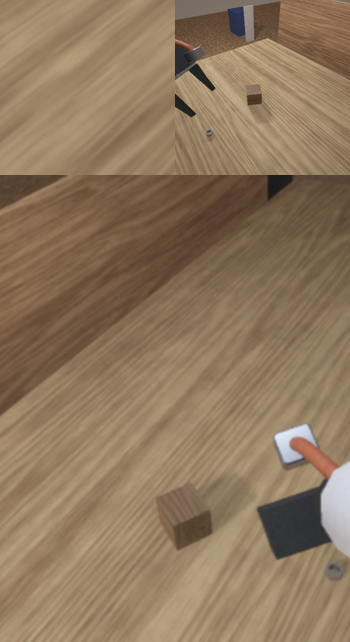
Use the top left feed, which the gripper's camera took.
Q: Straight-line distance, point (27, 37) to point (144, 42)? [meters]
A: 0.062 m
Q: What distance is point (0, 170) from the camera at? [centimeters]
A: 23.0 cm
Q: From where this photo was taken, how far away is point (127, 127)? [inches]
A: 10.0 in
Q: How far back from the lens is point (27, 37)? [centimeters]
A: 26.5 cm
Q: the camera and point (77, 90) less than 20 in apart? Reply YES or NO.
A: YES
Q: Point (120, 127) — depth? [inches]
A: 9.9 in
